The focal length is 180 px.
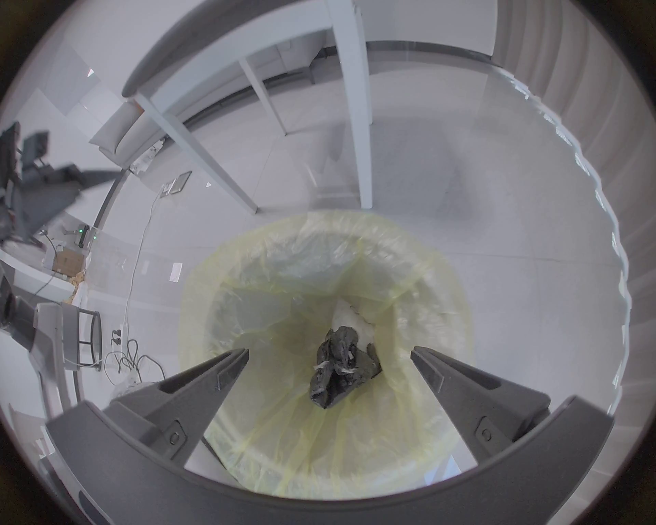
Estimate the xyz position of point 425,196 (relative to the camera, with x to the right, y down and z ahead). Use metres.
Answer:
(0.247, -0.170, 0.396)

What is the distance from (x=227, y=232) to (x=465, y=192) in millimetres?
709

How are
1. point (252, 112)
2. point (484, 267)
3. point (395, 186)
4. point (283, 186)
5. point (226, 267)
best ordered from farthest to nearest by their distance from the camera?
point (252, 112)
point (283, 186)
point (395, 186)
point (484, 267)
point (226, 267)

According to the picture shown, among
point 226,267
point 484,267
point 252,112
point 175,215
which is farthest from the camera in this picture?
point 252,112

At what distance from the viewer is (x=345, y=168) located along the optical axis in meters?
0.481

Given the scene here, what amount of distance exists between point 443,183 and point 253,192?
0.584 metres

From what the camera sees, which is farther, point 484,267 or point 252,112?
point 252,112

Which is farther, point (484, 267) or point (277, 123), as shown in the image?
point (277, 123)

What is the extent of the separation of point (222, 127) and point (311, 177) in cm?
94.0

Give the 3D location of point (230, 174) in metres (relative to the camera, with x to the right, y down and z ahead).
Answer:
(-0.405, -0.367, 0.628)

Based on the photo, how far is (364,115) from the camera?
0.201m

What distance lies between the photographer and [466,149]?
0.408 meters

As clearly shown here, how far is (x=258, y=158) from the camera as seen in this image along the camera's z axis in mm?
609

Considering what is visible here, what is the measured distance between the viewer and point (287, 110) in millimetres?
698

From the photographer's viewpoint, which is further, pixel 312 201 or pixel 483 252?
pixel 312 201

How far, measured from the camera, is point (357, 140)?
0.812 ft

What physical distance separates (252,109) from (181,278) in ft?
3.493

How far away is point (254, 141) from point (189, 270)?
61.0 cm

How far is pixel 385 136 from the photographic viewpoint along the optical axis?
490 mm

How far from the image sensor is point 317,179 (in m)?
0.493

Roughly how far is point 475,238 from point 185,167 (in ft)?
4.557

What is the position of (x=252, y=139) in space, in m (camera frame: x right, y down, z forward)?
(-0.349, -0.569, 0.678)

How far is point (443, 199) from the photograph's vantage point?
0.382 metres
